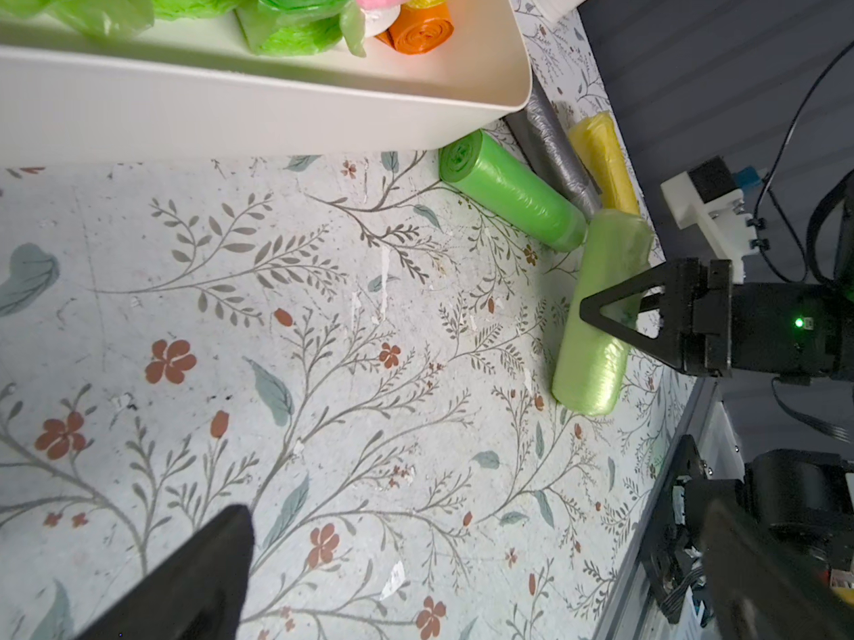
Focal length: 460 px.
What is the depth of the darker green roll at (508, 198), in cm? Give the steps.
Physical size ≈ 4.0 cm
Opposite edges: (497, 214), (530, 170)
Size in pixels = √((530 - 497)² + (214 - 170)²) = 55 px
Distance = focal length × physical size / size in pixels = 460 × 4.0 / 55 = 33.5 cm
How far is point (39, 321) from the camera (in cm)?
14.6
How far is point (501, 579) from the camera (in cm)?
26.8
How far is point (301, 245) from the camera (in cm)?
22.5
